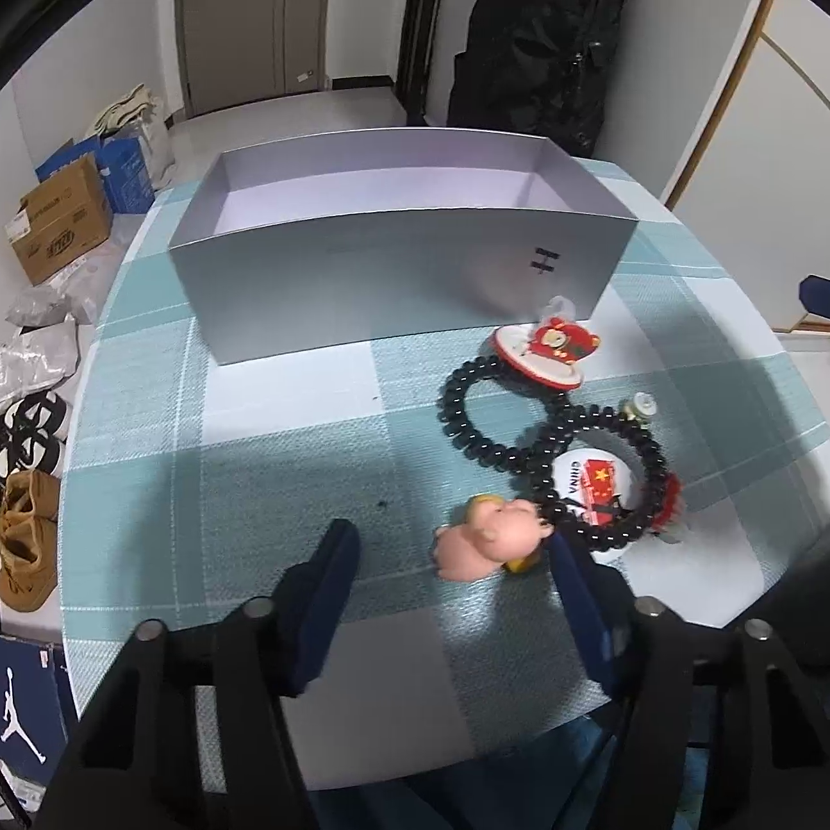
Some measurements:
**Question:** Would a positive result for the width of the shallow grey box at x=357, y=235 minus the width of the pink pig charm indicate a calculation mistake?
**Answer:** no

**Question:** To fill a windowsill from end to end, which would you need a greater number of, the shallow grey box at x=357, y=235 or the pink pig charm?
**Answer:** the pink pig charm

